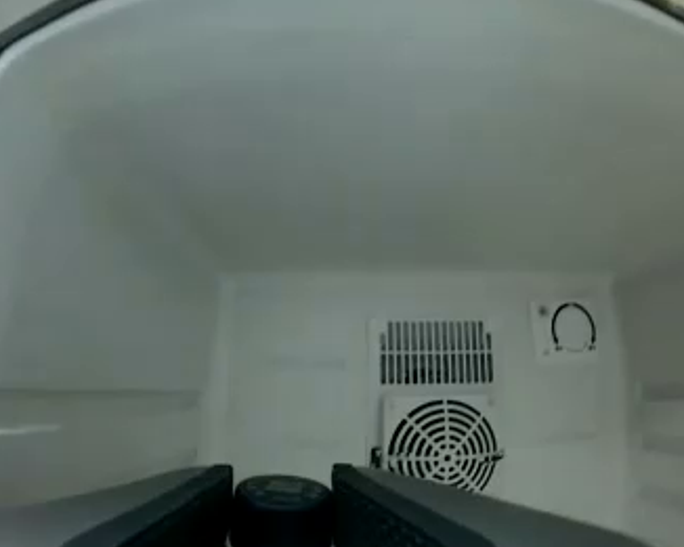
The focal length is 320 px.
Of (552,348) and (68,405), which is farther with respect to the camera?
(552,348)

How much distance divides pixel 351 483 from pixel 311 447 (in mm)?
142

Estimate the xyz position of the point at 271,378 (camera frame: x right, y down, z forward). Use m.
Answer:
(-0.052, 0.079, 0.225)

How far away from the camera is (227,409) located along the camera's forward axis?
8.43 inches

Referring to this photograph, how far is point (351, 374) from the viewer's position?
22.8 cm

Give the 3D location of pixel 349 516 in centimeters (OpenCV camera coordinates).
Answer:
(0.5, 7.2, 7.9)

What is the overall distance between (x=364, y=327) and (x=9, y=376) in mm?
216

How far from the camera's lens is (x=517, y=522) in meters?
0.055

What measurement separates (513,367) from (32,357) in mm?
289

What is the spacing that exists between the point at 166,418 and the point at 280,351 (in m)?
0.098

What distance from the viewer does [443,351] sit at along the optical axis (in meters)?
0.236

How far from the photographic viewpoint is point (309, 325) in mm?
241

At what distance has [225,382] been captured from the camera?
221 millimetres

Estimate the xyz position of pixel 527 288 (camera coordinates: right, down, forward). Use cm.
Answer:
(15.6, 1.0, 25.4)

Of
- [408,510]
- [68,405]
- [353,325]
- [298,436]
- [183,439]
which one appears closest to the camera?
[408,510]

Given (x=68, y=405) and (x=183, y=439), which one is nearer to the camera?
(x=68, y=405)

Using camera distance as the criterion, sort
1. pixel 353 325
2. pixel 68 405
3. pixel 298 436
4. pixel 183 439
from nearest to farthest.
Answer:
pixel 68 405 → pixel 183 439 → pixel 298 436 → pixel 353 325

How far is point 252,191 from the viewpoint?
0.175 m

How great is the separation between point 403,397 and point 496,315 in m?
0.099

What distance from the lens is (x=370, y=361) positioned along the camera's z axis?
0.761 feet

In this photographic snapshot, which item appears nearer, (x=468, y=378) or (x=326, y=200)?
(x=326, y=200)

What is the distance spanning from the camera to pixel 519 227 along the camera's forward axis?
217 mm

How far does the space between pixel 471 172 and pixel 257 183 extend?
12.0cm
